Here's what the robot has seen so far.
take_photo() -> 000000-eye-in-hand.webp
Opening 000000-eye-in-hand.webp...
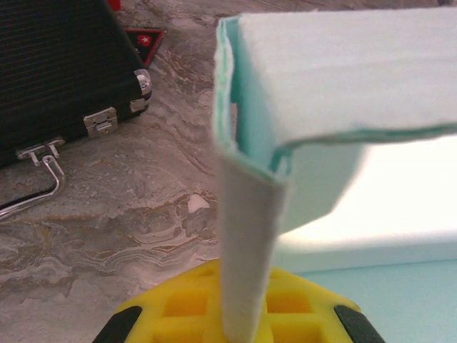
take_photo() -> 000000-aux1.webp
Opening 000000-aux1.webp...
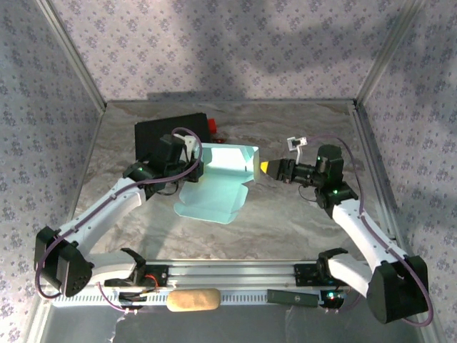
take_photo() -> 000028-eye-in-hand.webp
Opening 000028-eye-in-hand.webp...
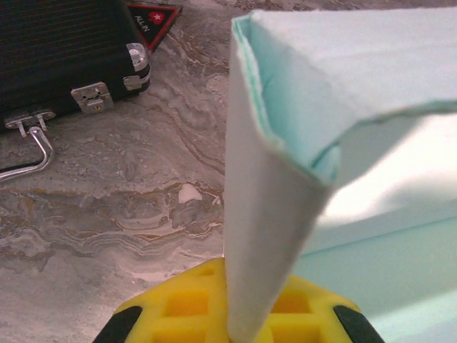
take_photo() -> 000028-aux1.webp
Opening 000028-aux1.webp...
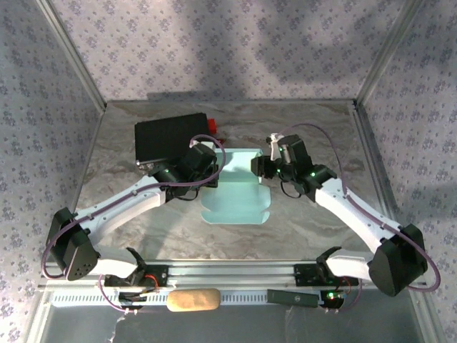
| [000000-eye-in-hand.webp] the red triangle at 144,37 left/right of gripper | left |
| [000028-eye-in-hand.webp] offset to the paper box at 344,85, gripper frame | 19 mm to the right; 64 mm up; 18 mm back |
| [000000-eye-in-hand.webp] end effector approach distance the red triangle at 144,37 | 272 mm |
